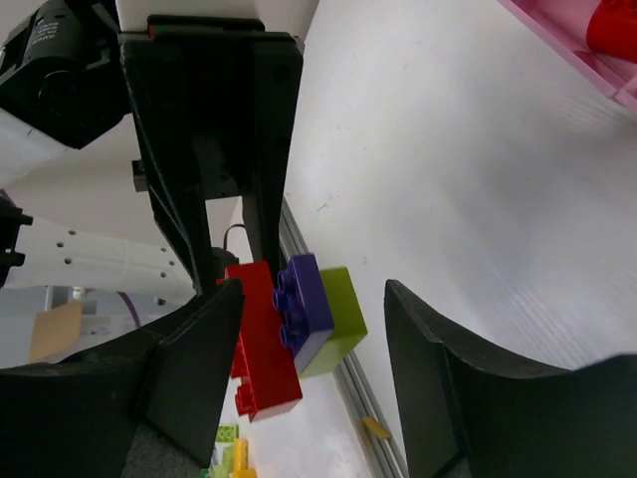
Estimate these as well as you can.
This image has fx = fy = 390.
The surface at x=120, y=361 and the surface at x=41, y=158 sit about 26 centimetres from each other.
The vector from the surface at x=422, y=461 to the surface at x=377, y=431 has a length of 34 centimetres.
Of the surface at x=41, y=158 and the surface at x=377, y=431, the shallower in depth is the surface at x=41, y=158.
The surface at x=520, y=26 is at a depth of 30 centimetres.
The depth gap between the surface at x=422, y=461 and the farther surface at x=399, y=450 is 28 centimetres.
The surface at x=120, y=361 sits 7 centimetres from the camera.
The vector from the surface at x=399, y=450 to the surface at x=328, y=297 has a length of 28 centimetres.
